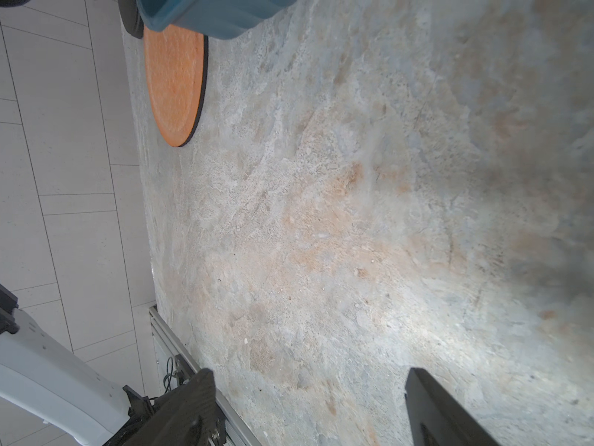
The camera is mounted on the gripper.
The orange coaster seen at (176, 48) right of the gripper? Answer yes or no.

No

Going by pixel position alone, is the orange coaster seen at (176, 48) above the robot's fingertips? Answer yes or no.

Yes

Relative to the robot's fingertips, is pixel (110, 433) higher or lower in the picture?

Lower

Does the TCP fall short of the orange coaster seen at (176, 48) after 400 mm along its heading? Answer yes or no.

No

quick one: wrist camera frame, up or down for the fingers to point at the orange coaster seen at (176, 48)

Up

